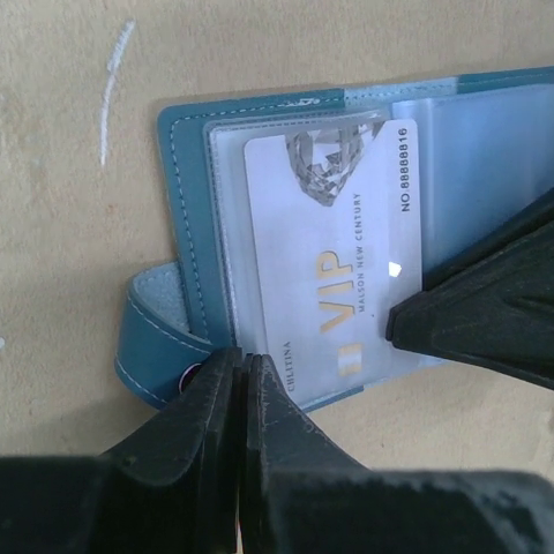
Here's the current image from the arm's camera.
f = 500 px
how far is the card holder @ (x=485, y=115) in front of gripper along the direction its pointing
(Unit: inches) -> about 3.1 in
Do you need to move left to be aligned with the card holder @ (x=485, y=115)? Write 1 for yes and 0 for no. -> 0
